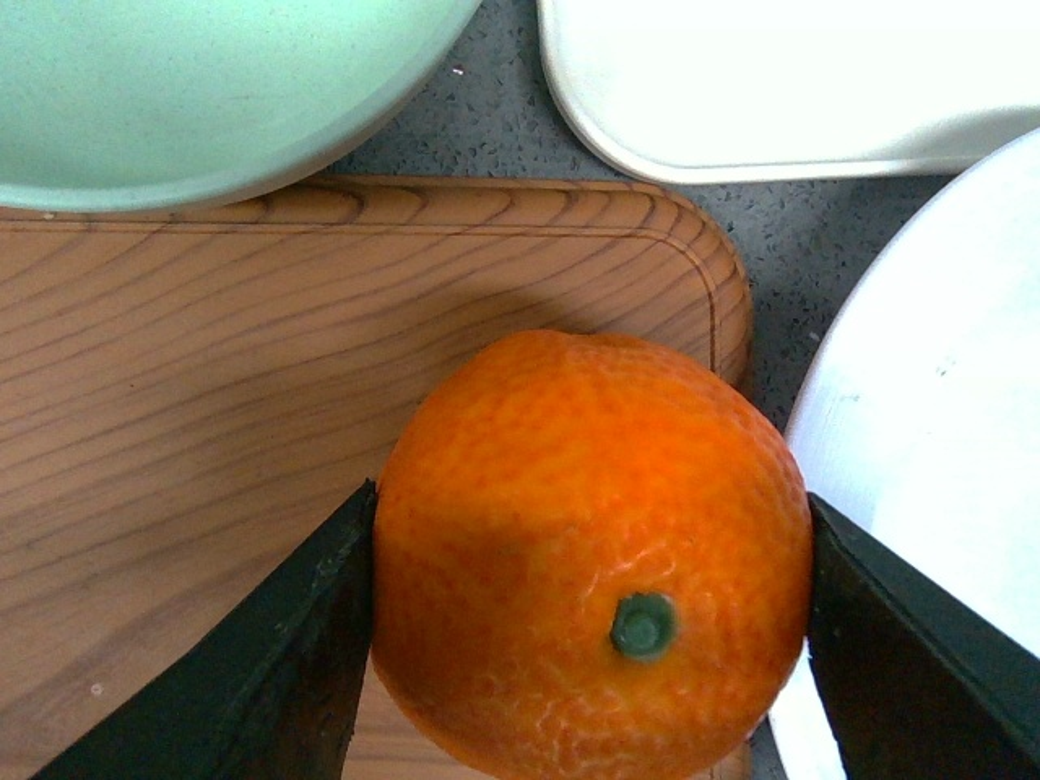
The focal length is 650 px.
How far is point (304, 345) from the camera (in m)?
0.14
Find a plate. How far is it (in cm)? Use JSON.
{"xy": [915, 426], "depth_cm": 15.4}
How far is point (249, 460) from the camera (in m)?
0.14
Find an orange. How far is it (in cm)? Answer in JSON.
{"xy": [593, 532], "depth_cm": 7.7}
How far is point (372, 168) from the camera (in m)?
0.15
